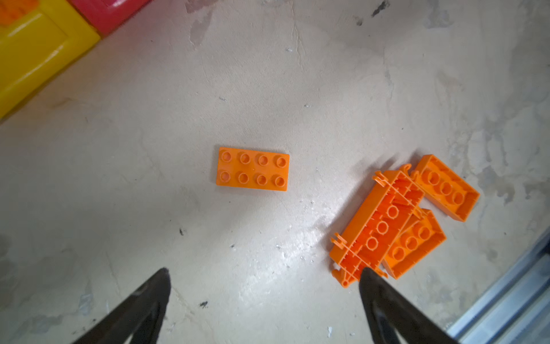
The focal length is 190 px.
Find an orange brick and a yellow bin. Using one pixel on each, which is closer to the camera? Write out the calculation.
Orange brick: pixel (247, 168), depth: about 17.2 cm
Yellow bin: pixel (44, 38), depth: about 13.0 cm
Comparison: 13.0 < 17.2
Closer to the camera: yellow bin
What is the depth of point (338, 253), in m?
0.17
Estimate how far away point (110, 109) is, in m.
0.17
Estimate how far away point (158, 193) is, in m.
0.17
